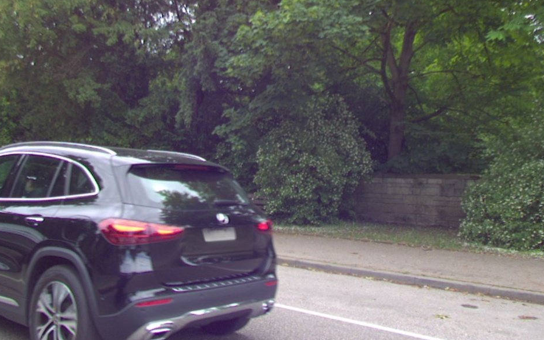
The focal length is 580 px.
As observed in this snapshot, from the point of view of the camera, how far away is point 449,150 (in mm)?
14933

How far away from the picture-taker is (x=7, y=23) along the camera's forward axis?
14.3 m

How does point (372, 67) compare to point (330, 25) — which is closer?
point (330, 25)

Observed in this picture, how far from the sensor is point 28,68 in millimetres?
16217

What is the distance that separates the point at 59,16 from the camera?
54.6ft

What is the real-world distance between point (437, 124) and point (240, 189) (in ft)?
50.3

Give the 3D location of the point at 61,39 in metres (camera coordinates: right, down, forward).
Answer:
(-6.92, -4.18, 18.48)

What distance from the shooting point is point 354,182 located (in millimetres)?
14169

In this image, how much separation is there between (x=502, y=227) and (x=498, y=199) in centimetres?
53

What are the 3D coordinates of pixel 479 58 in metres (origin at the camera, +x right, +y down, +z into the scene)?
(6.24, -3.29, 17.82)

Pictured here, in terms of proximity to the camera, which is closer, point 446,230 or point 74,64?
point 446,230

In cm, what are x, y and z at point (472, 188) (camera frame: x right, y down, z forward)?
(475, 40, 1419)

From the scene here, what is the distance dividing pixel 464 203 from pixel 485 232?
10.3 feet

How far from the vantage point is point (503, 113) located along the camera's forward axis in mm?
16806

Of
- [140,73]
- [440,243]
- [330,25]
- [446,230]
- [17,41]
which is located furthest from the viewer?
[140,73]

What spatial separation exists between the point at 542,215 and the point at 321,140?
17.0 feet

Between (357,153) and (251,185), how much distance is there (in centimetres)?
1093

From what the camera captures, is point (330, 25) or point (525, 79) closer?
point (330, 25)

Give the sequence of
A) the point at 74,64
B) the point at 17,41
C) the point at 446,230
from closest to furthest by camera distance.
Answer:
the point at 446,230, the point at 17,41, the point at 74,64

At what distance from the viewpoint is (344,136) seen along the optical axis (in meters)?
14.5

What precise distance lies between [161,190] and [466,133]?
1581 centimetres

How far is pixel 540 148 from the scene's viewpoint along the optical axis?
454 inches

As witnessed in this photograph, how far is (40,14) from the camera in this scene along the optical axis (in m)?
14.1
